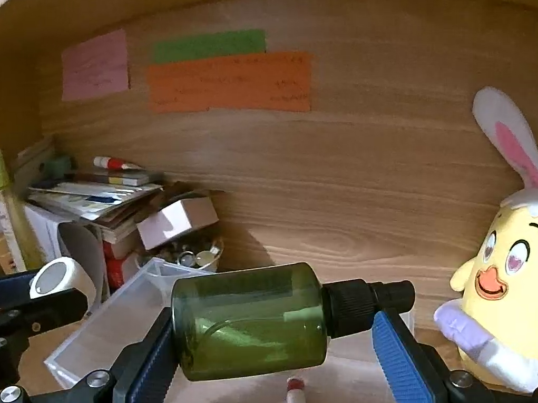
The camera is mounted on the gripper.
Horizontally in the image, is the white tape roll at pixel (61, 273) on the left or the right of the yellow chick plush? left
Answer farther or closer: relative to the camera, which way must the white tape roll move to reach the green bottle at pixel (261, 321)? closer
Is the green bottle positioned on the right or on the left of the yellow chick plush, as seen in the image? left
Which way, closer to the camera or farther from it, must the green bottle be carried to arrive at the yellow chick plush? farther
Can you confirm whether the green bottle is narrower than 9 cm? yes
